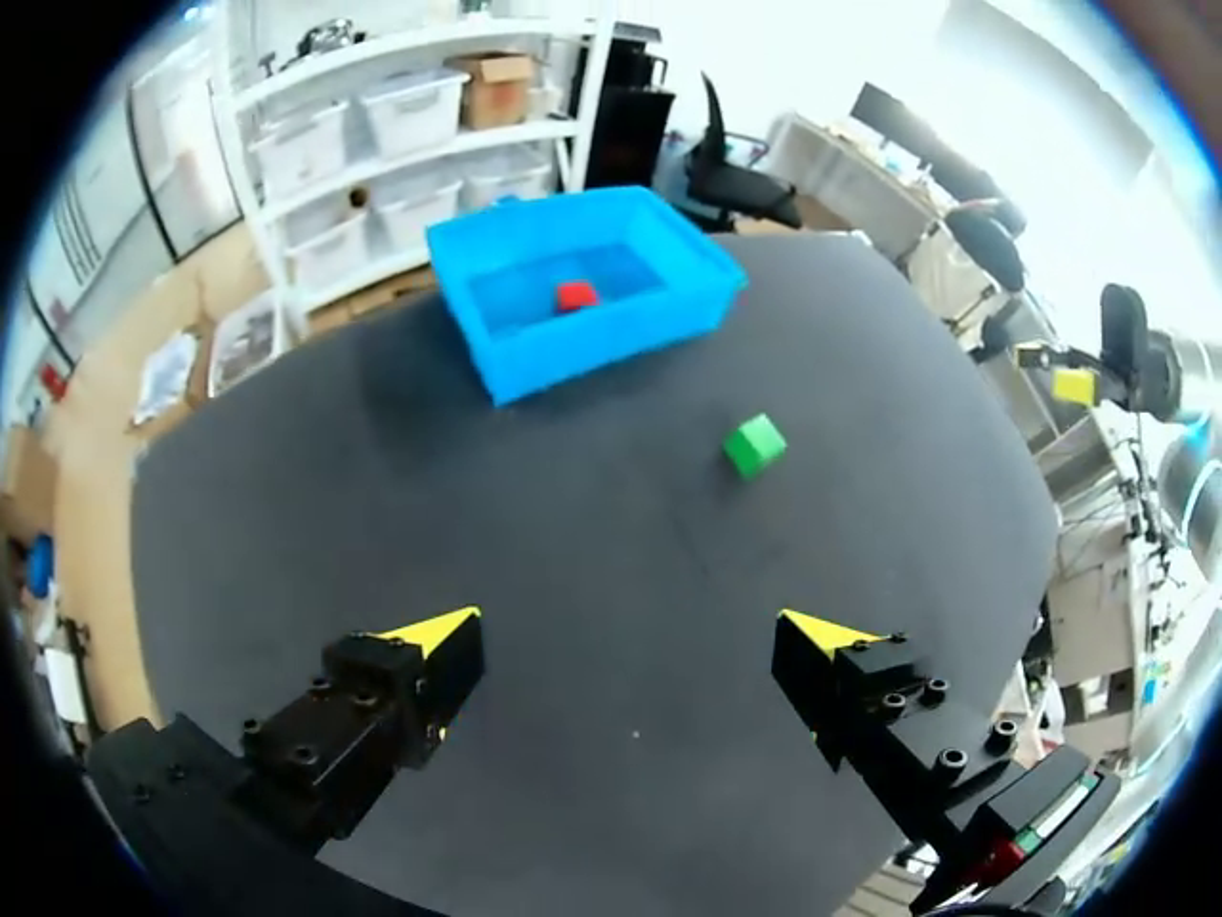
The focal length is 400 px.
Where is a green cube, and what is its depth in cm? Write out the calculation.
Pixel: (757, 444)
Opposite edges: (731, 462), (776, 430)
Apparent span = √((776 − 731)² + (462 − 430)²) = 55 px
True span ≈ 4.2 cm
Depth = focal length × true span / apparent span = 400 × 4.2 / 55 = 30.5 cm
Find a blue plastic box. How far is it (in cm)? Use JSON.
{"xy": [478, 247], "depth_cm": 30.8}
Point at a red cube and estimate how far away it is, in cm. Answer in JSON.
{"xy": [575, 295], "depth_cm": 30.8}
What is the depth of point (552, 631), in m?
0.223
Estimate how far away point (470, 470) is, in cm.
25.9
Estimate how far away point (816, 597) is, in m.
0.267
